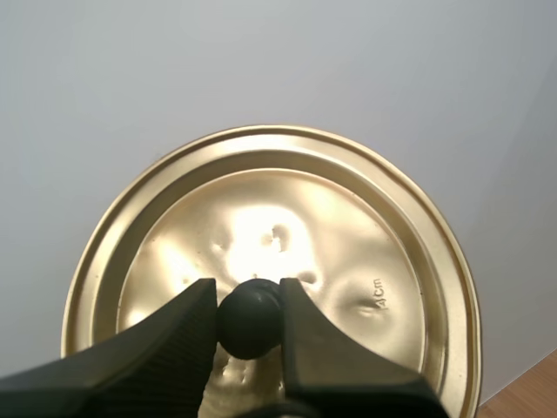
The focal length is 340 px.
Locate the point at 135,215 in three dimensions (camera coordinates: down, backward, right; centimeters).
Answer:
(0.5, -14.6, -6.3)

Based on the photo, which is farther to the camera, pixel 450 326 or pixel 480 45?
pixel 480 45

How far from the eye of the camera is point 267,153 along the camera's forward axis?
14.7 centimetres

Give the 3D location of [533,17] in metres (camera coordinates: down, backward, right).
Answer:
(-0.236, -0.428, 0.319)

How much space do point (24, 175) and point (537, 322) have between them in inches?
28.77

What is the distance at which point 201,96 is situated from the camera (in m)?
0.402

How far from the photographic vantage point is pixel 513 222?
0.454m

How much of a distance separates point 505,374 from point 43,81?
29.58 inches

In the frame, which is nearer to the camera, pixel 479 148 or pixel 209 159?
pixel 209 159

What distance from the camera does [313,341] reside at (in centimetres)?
7.0

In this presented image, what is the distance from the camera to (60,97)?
1.254 feet

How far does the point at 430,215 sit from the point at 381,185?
0.073 feet

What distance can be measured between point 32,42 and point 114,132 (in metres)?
0.127

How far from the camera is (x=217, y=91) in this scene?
40.4 centimetres

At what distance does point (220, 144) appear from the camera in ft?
0.487

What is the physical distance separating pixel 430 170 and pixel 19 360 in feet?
1.913

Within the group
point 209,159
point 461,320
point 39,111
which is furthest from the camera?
point 39,111

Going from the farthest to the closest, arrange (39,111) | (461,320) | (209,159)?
(39,111) > (209,159) > (461,320)

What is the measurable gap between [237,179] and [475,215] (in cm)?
40.7

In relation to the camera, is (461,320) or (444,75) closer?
(461,320)

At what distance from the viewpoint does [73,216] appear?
0.403m

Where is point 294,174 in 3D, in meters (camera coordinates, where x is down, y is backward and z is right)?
(-0.013, -0.150, 0.005)

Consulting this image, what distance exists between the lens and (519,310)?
495 mm
